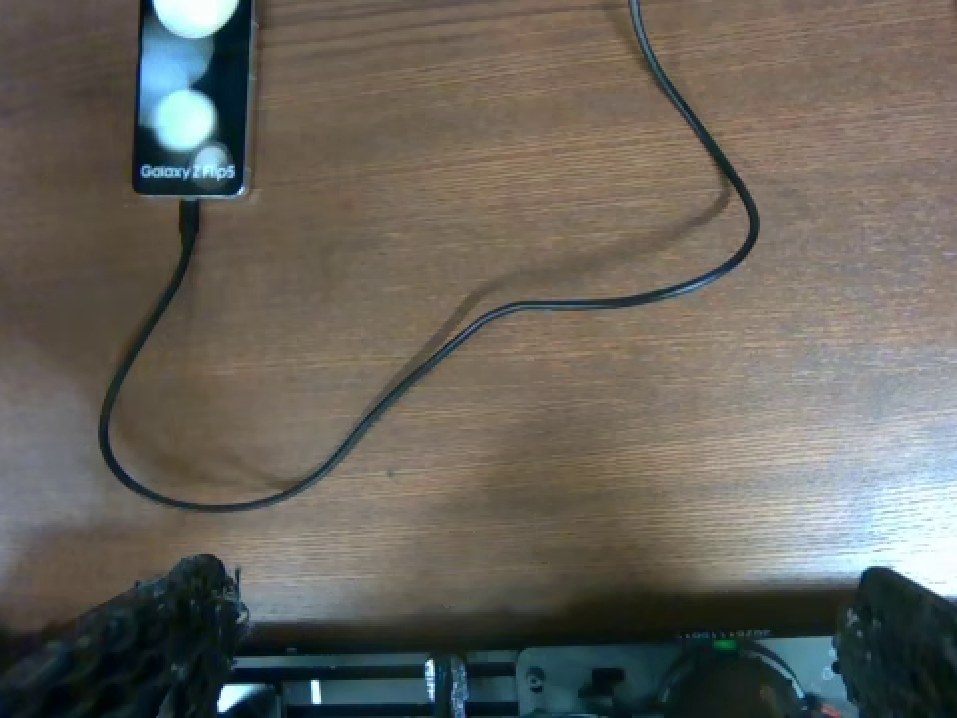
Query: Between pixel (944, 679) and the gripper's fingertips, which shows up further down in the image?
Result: pixel (944, 679)
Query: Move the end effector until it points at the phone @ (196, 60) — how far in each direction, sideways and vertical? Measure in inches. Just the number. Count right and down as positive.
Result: [-7.9, -2.9]
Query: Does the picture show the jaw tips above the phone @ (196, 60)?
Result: no
